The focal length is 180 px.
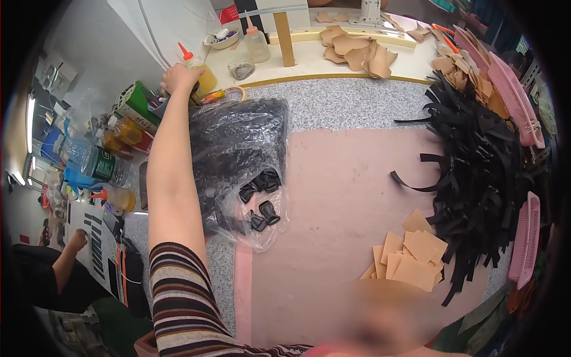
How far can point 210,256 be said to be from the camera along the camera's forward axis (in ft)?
1.140

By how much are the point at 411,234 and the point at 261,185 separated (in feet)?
1.054

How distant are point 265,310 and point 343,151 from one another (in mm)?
370

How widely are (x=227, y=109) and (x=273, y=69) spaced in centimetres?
20.1

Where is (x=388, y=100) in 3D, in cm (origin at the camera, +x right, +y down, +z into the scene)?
(27.3, -21.2, 38.3)

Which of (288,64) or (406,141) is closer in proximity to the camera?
(406,141)

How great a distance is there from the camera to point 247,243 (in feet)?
1.045

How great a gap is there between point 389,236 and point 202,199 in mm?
380

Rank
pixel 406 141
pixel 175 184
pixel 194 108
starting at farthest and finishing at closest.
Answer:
1. pixel 194 108
2. pixel 406 141
3. pixel 175 184

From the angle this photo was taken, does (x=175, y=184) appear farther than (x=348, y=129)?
No

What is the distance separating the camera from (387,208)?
1.058ft

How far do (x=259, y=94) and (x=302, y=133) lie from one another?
16.9 centimetres

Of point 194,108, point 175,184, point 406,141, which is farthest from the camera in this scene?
point 194,108

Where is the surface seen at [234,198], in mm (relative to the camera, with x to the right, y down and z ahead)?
(-100, 35, 362)

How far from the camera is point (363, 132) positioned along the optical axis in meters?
0.370

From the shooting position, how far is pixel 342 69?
40.8 cm

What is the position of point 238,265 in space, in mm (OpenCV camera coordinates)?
(-91, 170, 334)

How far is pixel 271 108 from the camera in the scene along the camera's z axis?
36.4cm

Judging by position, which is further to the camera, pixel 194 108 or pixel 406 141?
pixel 194 108

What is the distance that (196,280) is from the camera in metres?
0.162

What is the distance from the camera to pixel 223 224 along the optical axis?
33.8 cm

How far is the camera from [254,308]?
305 mm

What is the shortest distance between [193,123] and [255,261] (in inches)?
13.29
